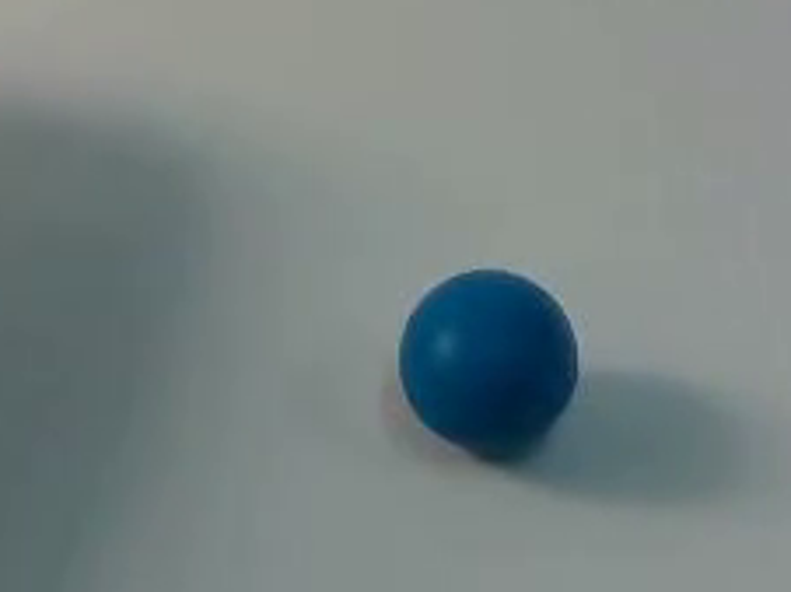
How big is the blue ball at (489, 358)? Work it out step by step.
True size ≈ 4.2 cm
Edge pixels: (437, 437), (538, 285)
Apparent size = √((538 - 437)² + (437 - 285)²) = 182 px
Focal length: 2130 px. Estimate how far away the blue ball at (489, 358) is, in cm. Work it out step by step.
Distance from the camera = focal length · true size / apparent size = 2130 · 4.2 / 182 = 49.2 cm
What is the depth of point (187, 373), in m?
0.53
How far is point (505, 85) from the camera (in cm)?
59.6
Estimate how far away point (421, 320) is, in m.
0.49
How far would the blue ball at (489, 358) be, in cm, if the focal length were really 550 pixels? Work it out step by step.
Distance from the camera = focal length · true size / apparent size = 550 · 4.2 / 182 = 12.7 cm
